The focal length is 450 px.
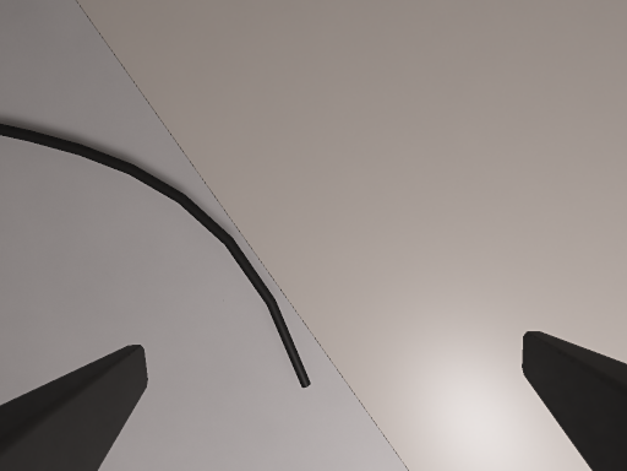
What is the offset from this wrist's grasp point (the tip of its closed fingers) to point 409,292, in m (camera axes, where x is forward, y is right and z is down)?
(0.127, 0.048, -0.001)

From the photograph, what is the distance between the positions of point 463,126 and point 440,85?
24 mm

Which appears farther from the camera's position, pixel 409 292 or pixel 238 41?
pixel 409 292

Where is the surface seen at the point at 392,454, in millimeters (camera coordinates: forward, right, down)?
(267, 47, 130)

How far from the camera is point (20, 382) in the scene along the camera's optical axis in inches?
10.12

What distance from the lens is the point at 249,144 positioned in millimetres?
226

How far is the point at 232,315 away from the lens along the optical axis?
246 mm

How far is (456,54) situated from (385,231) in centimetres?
9.2

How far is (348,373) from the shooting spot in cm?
25.6

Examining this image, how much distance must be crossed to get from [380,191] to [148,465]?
0.697 feet

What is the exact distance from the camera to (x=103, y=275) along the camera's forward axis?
0.792 ft

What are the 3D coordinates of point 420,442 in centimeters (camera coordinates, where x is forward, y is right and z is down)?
(26.7, 6.4, 12.3)

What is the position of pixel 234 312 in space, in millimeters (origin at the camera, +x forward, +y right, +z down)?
(246, -43, 42)

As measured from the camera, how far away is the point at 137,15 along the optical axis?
0.21 metres

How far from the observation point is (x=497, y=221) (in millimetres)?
235

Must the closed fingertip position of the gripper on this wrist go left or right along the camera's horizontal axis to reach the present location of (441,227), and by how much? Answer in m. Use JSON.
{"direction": "right", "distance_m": 0.062}

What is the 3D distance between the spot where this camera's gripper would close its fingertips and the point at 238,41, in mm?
164

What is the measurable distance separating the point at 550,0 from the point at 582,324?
0.550ft

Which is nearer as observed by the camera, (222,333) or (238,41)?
(238,41)

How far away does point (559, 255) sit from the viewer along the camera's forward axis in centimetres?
23.9

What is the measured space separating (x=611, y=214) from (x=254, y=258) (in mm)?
188

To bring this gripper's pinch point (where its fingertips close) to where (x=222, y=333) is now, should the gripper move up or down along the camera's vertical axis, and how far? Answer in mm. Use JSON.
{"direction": "down", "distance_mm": 22}

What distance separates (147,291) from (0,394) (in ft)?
0.36

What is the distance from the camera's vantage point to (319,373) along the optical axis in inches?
10.02

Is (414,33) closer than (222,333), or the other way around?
(414,33)
